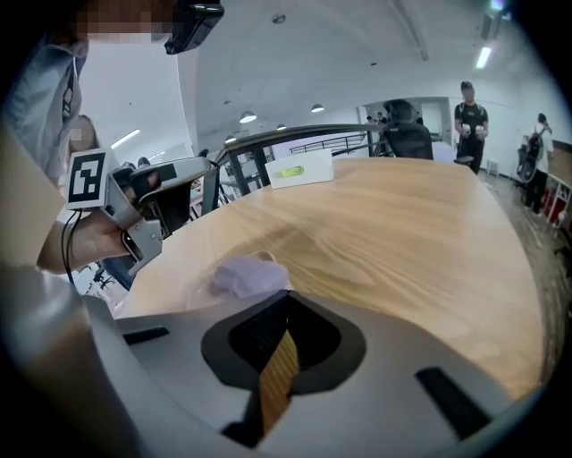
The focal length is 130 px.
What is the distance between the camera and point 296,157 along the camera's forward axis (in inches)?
17.82

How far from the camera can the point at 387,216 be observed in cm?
19.8

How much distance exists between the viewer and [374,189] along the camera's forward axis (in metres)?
0.31

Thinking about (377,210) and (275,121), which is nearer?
(377,210)

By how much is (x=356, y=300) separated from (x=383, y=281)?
0.04 meters

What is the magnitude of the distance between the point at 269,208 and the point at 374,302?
0.32m

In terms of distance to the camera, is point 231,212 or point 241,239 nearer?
point 241,239

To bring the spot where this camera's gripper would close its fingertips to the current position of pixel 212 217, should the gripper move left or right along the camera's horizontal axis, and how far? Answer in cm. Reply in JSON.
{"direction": "left", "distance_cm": 26.3}

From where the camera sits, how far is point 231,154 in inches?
23.16

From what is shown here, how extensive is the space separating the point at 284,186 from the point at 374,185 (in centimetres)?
32.1

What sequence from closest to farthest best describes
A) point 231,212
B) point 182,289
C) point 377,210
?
1. point 182,289
2. point 377,210
3. point 231,212

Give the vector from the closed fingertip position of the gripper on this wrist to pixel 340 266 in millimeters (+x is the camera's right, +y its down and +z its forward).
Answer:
(70, -7, 42)

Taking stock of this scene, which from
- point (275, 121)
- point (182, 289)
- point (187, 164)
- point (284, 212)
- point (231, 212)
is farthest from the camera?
point (275, 121)

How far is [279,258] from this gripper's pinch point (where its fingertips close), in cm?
8.2

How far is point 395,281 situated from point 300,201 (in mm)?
283

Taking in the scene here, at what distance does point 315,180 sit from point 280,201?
6.73 inches

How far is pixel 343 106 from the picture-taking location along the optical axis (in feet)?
13.47

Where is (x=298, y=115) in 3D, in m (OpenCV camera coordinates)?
(0.587, -5.578, 5.650)

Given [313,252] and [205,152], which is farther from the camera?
[205,152]

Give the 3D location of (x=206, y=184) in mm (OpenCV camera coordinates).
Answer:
(-637, -332, 951)

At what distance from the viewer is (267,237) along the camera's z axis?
0.797ft

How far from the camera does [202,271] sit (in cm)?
20.3

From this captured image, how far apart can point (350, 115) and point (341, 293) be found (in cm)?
672.5

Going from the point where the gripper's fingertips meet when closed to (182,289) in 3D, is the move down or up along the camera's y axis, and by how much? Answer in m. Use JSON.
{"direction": "down", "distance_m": 0.049}

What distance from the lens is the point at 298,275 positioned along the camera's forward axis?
0.504ft

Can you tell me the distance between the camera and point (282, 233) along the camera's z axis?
24.1 centimetres

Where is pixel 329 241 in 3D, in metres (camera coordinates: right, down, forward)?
(0.061, 0.022, 0.190)
